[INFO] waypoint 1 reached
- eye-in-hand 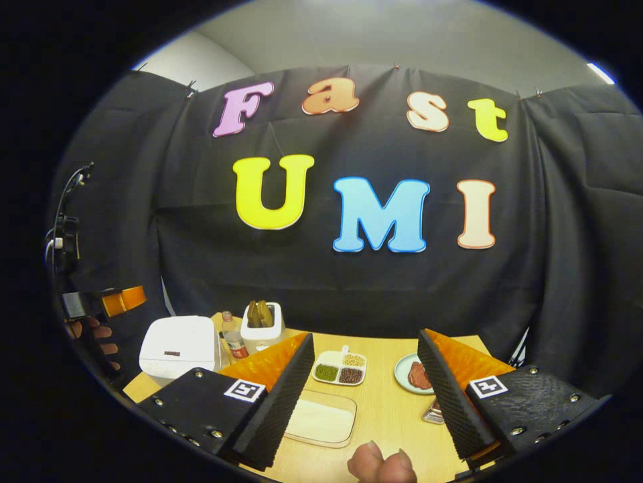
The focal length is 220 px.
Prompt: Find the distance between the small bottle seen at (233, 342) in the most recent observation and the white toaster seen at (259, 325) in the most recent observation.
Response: Approx. 11.0 centimetres

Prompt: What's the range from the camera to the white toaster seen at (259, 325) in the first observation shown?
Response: Approx. 58.0 centimetres

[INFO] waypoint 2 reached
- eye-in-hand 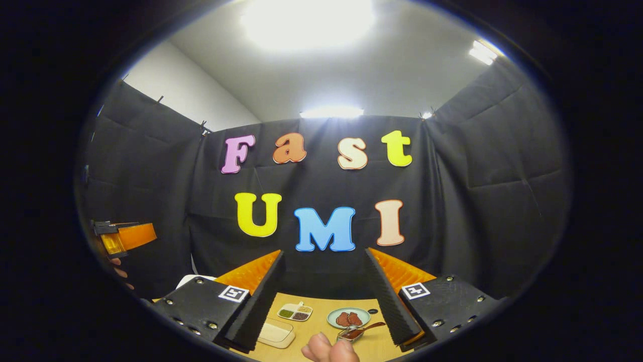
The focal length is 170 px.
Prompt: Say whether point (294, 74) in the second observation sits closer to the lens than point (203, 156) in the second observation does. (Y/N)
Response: N

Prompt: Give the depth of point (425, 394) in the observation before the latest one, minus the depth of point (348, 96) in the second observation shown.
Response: -203.2 centimetres

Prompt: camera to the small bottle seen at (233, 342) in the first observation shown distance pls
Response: Approx. 54.3 centimetres

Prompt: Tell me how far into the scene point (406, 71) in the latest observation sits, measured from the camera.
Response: Approx. 161.4 centimetres

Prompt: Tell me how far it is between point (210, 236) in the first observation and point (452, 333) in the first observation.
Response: Approx. 117.2 centimetres

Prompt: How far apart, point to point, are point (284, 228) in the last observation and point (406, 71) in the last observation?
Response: Approx. 274.8 centimetres

